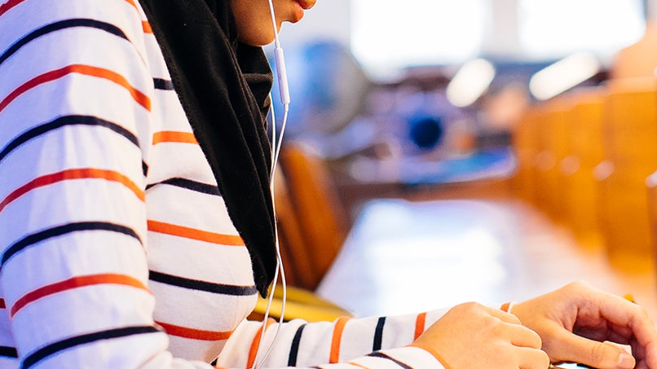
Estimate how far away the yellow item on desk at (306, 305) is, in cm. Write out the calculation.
Edges: (249, 315), (351, 316)
True size ~ 14.4 cm
Apparent size = sqrt((351 - 249)**2 + (316 - 315)**2) = 102 px
Focal length ~ 1070 px
Depth = focal length * true size / apparent size = 1070 * 14.4 / 102 = 151.1 cm
